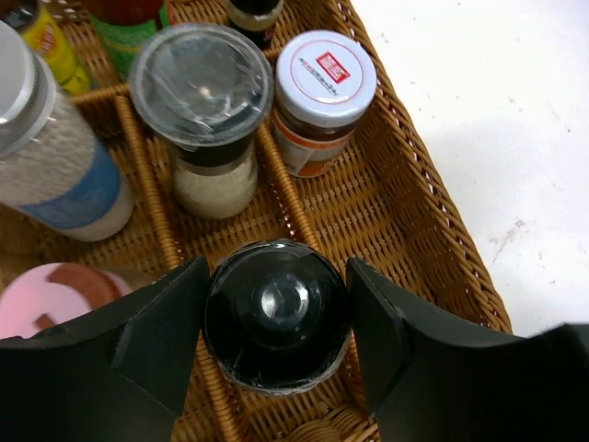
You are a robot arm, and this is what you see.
Query: camera to the divider distance pls
Give it in millimeters. Roughly is fine. Digits only.
Result: 236
Query: For this image, determine the depth of the pink-capped jar @ [35, 298]. Give it in millimeters. Roughly is fine. Digits only.
Result: 148
Query: Tell me which of the red-and-white-capped jar @ [324, 74] and the silver-capped bottle @ [51, 162] is more distant from the lens.
Result: red-and-white-capped jar
Query: I'm curious how wide the black-capped bottle @ [275, 318] is. Give it in millimeters. Roughly is fine. Digits only.
Result: 52
